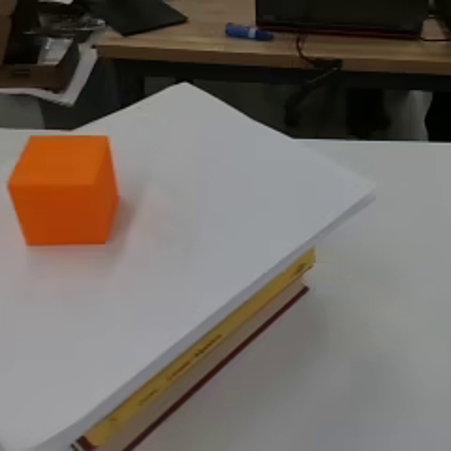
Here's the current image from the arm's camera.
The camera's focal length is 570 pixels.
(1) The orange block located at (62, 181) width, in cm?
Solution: 6 centimetres
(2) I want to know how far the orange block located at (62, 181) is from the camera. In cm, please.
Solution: 32 centimetres
